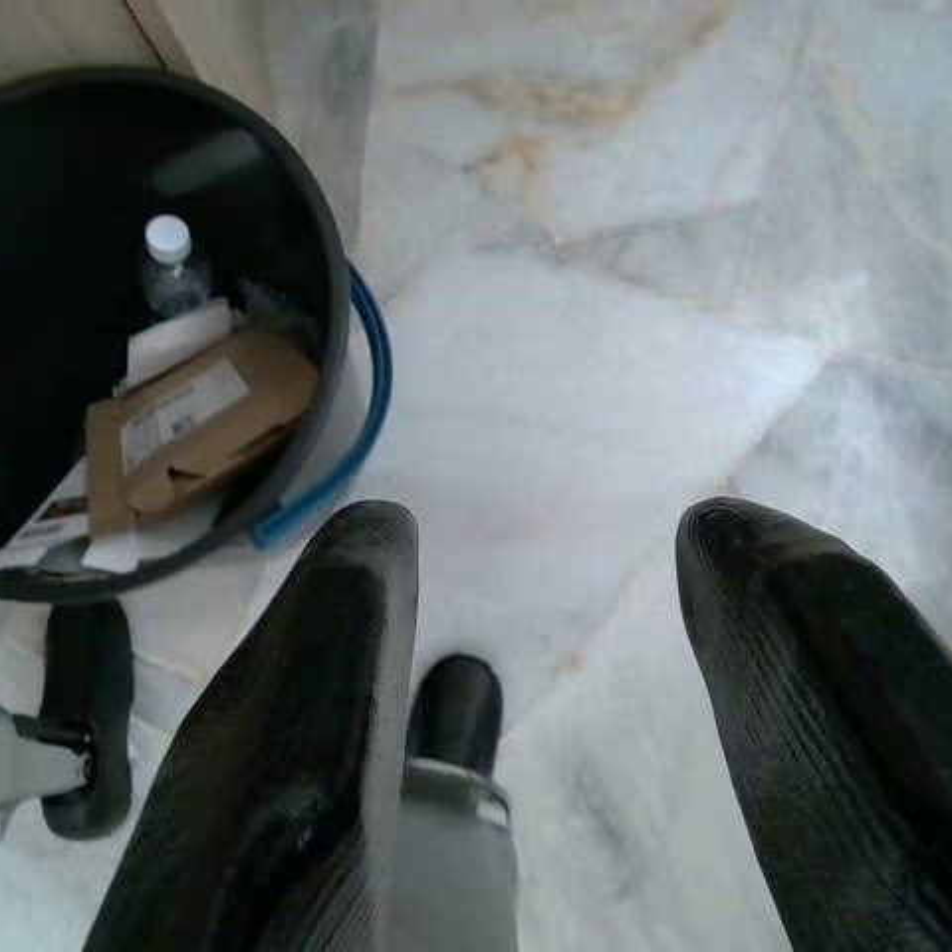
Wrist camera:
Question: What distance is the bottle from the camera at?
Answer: About 536mm.

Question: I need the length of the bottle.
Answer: around 66mm

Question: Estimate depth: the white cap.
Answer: It's 513mm away.

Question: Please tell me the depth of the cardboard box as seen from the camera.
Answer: The depth is 479mm.

